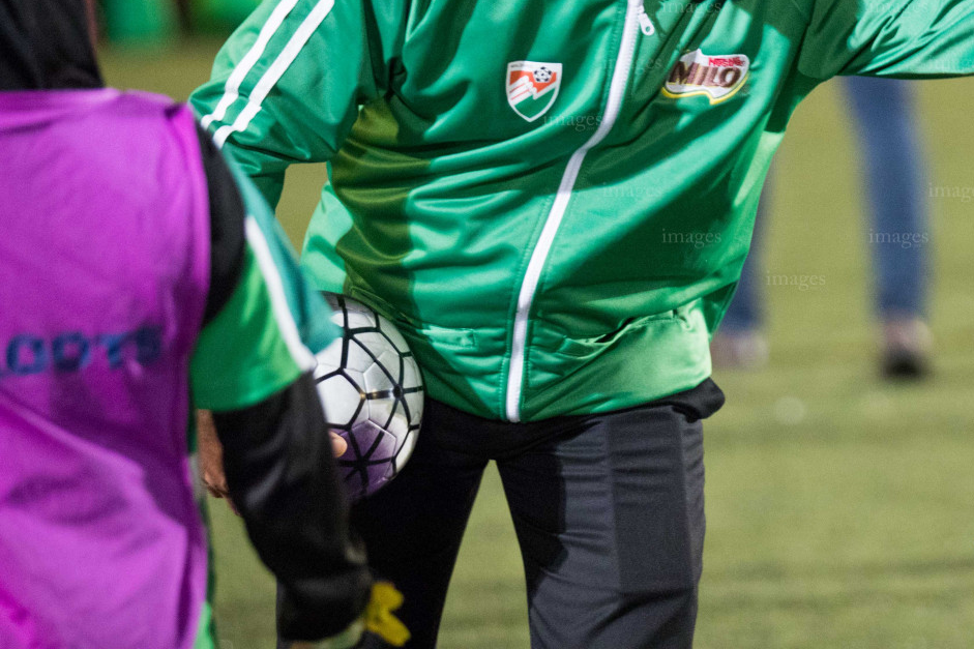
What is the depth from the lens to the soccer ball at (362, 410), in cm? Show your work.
Edges: (326, 293), (378, 490)
Physical size across the line of sight ~ 26.4 cm
Size in the image = sqrt((378 - 326)**2 + (490 - 293)**2) = 204 px
Focal length ~ 3390 px
Depth = focal length * physical size / size in the image = 3390 * 26.4 / 204 = 438.7 cm
